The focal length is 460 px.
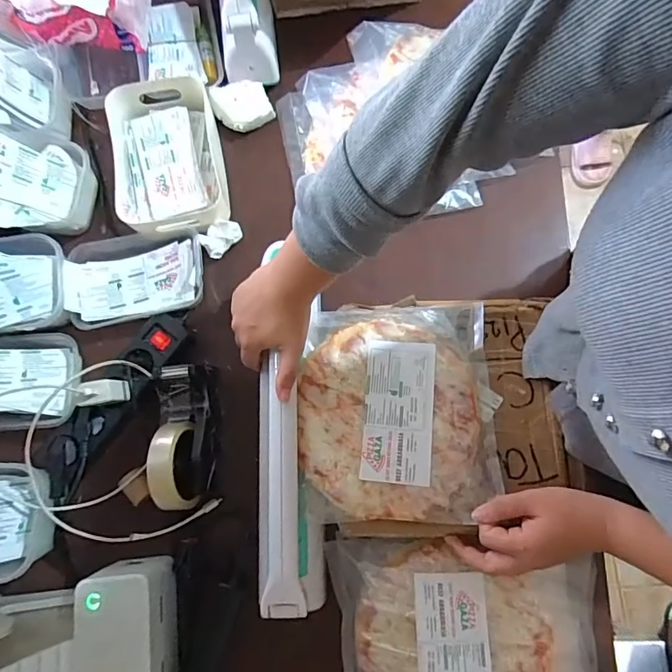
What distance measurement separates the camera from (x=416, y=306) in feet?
1.744

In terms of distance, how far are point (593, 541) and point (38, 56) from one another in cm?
88.7

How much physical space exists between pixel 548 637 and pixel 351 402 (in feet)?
1.004

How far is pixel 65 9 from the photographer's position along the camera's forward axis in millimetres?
568

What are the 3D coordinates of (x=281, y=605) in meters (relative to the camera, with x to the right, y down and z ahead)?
(-0.053, 0.260, 0.450)

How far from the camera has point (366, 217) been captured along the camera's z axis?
35.0cm

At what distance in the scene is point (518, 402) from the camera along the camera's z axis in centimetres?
49.9

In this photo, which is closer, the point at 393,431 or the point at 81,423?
the point at 393,431

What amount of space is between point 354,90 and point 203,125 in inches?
8.72

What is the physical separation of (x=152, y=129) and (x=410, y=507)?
0.609m

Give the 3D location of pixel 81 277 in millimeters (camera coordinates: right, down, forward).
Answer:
(-334, -76, 609)

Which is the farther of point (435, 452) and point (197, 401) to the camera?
point (197, 401)

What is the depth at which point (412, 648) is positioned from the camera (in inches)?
18.65

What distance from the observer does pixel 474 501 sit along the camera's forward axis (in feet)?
1.520

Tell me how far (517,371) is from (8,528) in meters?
0.581

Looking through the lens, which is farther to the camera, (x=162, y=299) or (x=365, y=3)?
(x=365, y=3)

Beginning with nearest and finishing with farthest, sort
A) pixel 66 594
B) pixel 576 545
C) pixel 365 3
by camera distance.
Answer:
pixel 576 545, pixel 66 594, pixel 365 3

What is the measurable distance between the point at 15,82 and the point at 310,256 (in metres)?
0.528

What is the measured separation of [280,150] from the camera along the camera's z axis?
702 mm

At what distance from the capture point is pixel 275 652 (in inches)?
23.15

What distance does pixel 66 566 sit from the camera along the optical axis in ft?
1.827

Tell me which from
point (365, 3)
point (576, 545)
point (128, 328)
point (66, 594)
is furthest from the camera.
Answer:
point (365, 3)

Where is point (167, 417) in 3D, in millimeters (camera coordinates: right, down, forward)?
(-197, 96, 543)
